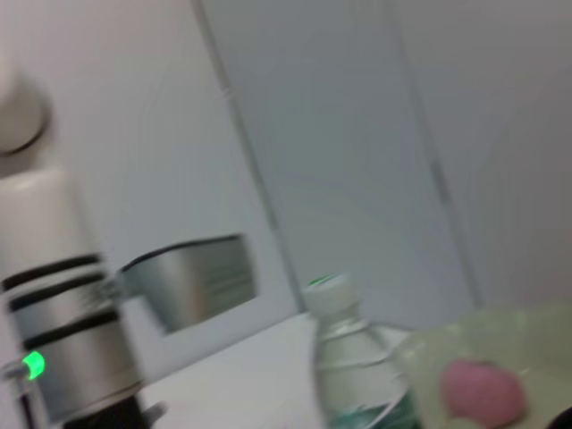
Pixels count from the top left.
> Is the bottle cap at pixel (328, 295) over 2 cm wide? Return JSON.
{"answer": true}
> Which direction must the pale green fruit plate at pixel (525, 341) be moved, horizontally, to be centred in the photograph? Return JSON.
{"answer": "left"}
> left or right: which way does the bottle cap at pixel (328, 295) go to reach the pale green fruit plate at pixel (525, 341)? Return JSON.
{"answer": "right"}
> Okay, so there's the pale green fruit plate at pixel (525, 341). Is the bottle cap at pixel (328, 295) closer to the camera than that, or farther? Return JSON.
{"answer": "closer"}
